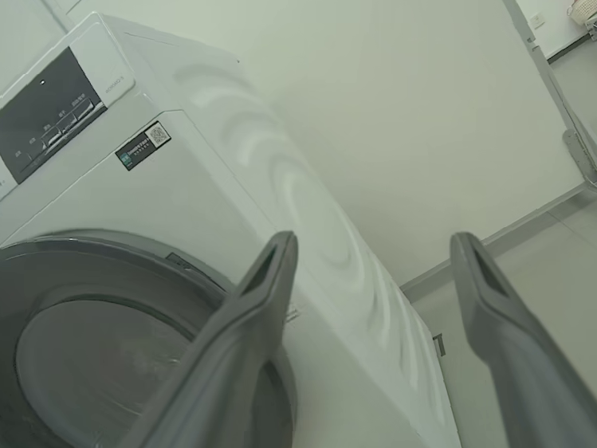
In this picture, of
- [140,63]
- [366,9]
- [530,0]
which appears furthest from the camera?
[530,0]

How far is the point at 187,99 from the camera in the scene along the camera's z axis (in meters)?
0.53

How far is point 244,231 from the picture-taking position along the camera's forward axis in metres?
0.47

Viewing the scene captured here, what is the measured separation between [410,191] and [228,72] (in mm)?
546

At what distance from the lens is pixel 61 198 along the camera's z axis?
0.49 meters

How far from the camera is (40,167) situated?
1.605ft

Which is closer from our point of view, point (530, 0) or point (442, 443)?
point (442, 443)

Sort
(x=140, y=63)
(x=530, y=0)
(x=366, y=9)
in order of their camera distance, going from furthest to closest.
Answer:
1. (x=530, y=0)
2. (x=366, y=9)
3. (x=140, y=63)

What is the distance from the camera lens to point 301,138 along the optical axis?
1.05 metres

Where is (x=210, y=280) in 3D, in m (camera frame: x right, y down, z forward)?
(-0.101, 0.068, 0.477)

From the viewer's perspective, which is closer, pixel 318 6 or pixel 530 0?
pixel 318 6

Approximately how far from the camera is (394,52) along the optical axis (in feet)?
3.10

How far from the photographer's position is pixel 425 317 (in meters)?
1.04

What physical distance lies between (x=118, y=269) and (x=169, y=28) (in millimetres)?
768

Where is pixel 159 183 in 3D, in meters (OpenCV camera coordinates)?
(-0.155, -0.045, 0.470)

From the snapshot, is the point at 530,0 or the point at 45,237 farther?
the point at 530,0

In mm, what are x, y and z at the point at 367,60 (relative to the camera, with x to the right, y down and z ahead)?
(173, -403, 965)

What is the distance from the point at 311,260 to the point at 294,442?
25.8cm

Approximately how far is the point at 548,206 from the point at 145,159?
993 mm

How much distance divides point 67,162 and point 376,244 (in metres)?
0.79

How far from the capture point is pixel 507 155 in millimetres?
962

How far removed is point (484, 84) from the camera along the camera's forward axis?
92.7cm

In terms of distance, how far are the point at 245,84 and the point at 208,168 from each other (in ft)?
1.39
